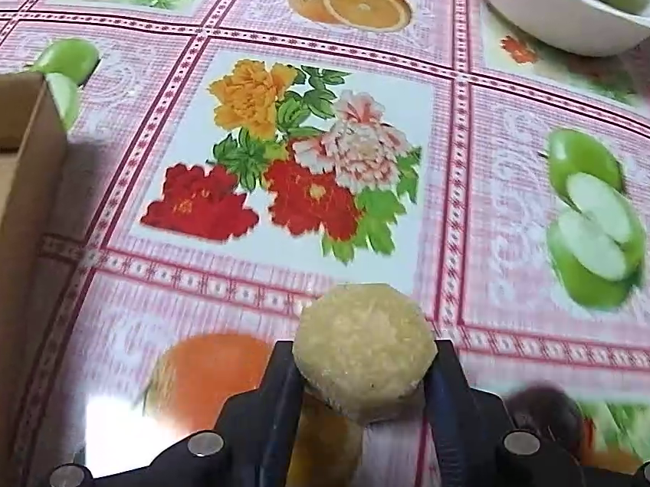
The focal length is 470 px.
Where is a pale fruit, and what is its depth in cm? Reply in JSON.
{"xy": [365, 361], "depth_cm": 10.1}
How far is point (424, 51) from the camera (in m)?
0.213
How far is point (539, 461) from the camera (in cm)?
7.1
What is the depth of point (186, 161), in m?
0.165
